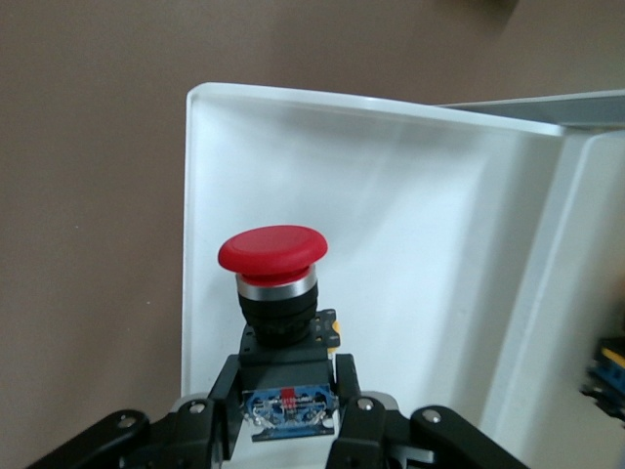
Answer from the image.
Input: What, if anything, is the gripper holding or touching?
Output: The gripper is holding a push button with a red mushroom-shaped cap by its base.
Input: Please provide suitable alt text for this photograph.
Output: A black robotic gripper holds a red mushroom-shaped push button over a white bin.
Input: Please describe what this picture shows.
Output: The picture shows a black two-fingered gripper grasping a red-capped push button with a black and blue base above a white container, which rests on a brown surface beside another pale compartment holding a partly visible dark and blue object.
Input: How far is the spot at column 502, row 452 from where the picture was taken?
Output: 3.6 inches.
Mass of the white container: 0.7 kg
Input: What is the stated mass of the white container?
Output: The stated mass of the white container is 0.7 kg.
